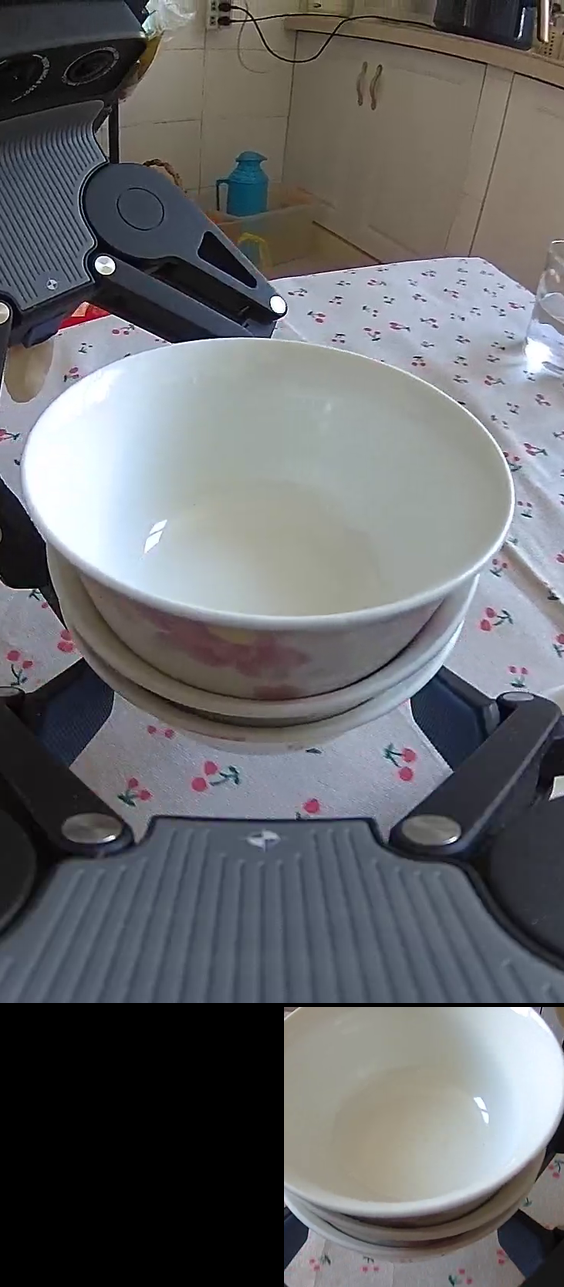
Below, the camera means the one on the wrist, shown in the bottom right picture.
is the spot at (304, 1173) more distant from the lens than the spot at (441, 1104)
1: Yes
2: No
2: No

Which is the far one, the spot at (421, 1070) or the spot at (291, 1065)?
1: the spot at (421, 1070)
2: the spot at (291, 1065)
1: the spot at (421, 1070)

From the camera's point of view, is the spot at (336, 1084) or the spot at (348, 1228) farther away?
1: the spot at (336, 1084)
2: the spot at (348, 1228)
1: the spot at (336, 1084)

what is distance of the spot at (461, 1069) to the camera
1: 7.1 cm
2: 15.3 cm
3: 70.6 cm
4: 32.9 cm
2: 15.3 cm

